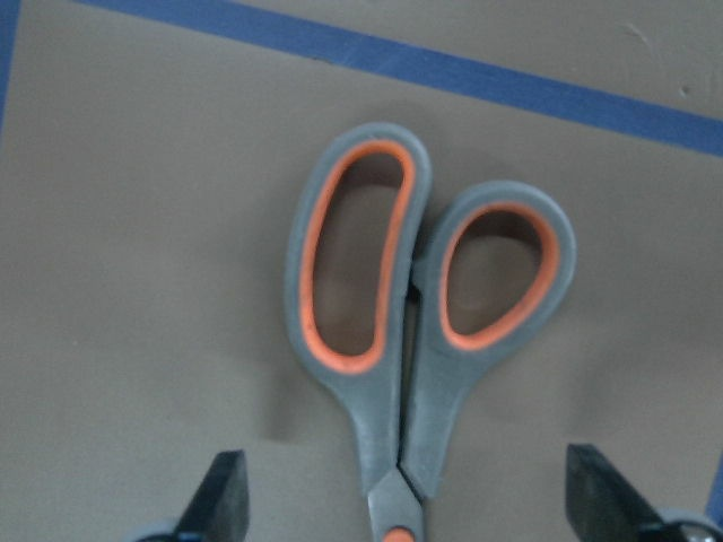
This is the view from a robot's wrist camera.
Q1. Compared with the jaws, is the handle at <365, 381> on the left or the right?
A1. left

